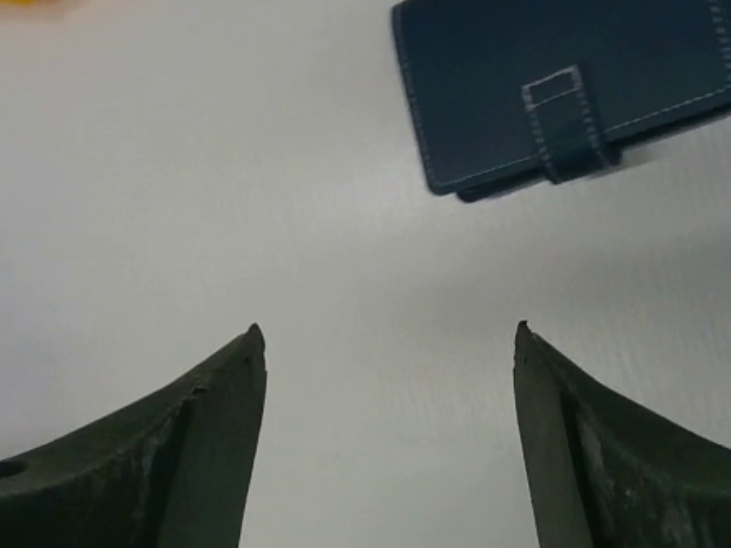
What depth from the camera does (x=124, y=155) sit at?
35.4 centimetres

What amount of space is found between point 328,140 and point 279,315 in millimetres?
87

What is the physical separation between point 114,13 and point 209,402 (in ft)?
0.965

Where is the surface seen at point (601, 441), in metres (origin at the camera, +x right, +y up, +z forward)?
(0.031, -0.022, 0.082)

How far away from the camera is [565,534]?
9.7cm

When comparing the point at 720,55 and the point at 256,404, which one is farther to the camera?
the point at 720,55

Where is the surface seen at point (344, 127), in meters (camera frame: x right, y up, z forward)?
(-0.008, 0.061, 0.270)

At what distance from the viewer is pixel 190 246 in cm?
33.7

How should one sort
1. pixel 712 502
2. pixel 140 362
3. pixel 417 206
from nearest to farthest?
1. pixel 712 502
2. pixel 417 206
3. pixel 140 362

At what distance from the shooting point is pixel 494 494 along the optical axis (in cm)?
26.2

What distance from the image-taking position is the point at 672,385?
0.699 feet

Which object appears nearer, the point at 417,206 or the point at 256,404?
the point at 256,404

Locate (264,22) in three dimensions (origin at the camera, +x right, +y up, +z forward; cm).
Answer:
(-4.4, 11.0, 28.3)

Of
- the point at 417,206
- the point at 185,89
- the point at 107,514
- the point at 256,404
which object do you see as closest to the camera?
the point at 107,514

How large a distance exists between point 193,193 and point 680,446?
286mm

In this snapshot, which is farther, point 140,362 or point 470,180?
point 140,362

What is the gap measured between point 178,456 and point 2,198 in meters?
0.400

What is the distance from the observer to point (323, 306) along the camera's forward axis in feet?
0.966

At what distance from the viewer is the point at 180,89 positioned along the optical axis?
320mm

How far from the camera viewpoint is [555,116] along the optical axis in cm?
19.5

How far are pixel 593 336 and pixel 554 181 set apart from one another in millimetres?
60

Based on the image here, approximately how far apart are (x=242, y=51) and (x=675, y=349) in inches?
8.64

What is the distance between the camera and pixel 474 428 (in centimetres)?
26.1
